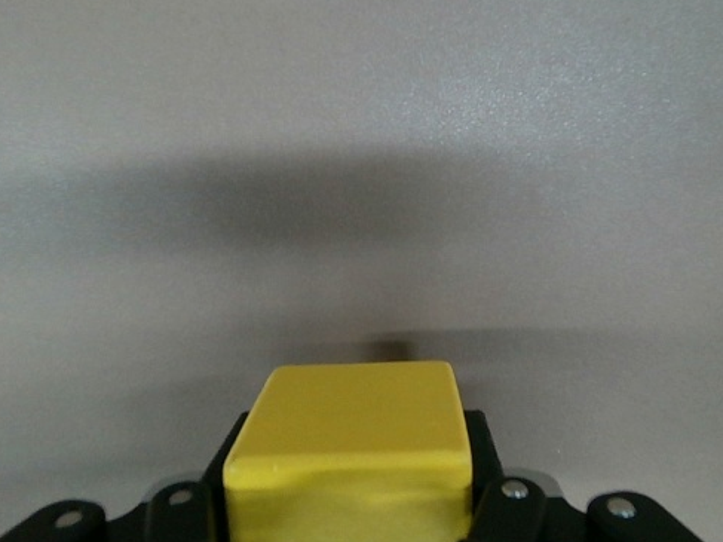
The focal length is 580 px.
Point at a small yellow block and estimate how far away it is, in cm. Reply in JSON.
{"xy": [348, 472], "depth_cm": 11.3}
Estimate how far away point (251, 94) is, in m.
0.170
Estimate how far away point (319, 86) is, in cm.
16.9
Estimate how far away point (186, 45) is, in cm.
16.8
